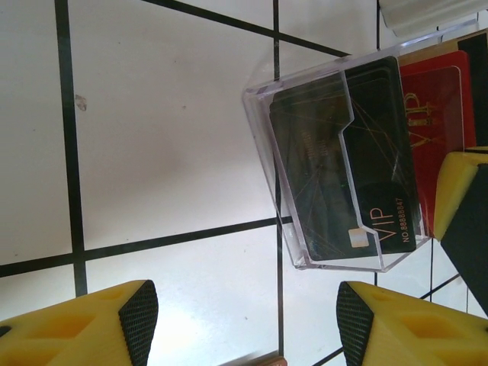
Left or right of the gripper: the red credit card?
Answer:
right
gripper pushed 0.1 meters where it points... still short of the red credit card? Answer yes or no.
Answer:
no
